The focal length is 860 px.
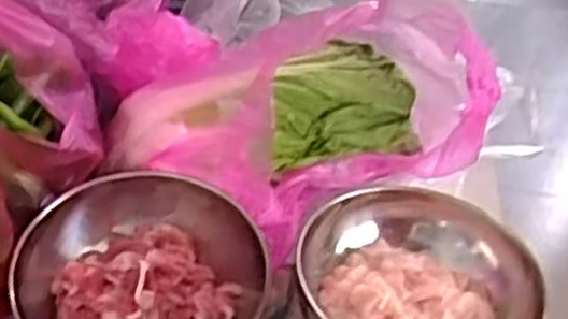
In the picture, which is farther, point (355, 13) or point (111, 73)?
point (111, 73)

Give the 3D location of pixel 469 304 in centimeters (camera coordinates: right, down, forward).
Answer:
(12.9, 10.3, 63.3)

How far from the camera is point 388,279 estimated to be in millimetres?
644

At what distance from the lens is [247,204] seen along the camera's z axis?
2.085 ft

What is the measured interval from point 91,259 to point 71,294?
3.5cm

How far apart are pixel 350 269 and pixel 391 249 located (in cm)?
3.5

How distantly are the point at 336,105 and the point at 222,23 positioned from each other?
0.385 ft

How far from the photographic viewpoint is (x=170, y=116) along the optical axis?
631 millimetres

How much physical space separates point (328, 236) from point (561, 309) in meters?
1.10

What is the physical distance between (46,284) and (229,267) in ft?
0.44

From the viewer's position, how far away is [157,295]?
566mm

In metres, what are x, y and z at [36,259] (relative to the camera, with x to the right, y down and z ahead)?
(-0.177, 0.072, 0.599)

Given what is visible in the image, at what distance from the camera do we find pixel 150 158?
63.0 cm

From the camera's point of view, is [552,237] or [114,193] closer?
[114,193]

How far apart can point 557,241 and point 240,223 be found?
135.0 cm

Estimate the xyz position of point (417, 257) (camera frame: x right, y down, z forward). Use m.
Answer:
(0.098, 0.073, 0.663)

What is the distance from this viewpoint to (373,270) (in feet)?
2.14

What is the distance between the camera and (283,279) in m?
0.67

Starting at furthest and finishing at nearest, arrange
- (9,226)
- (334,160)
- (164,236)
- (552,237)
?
1. (552,237)
2. (334,160)
3. (164,236)
4. (9,226)

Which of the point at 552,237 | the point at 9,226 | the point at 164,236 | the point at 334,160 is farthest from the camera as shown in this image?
the point at 552,237

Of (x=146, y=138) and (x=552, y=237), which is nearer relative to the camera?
(x=146, y=138)

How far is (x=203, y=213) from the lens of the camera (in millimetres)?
608

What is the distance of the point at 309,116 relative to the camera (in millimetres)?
687
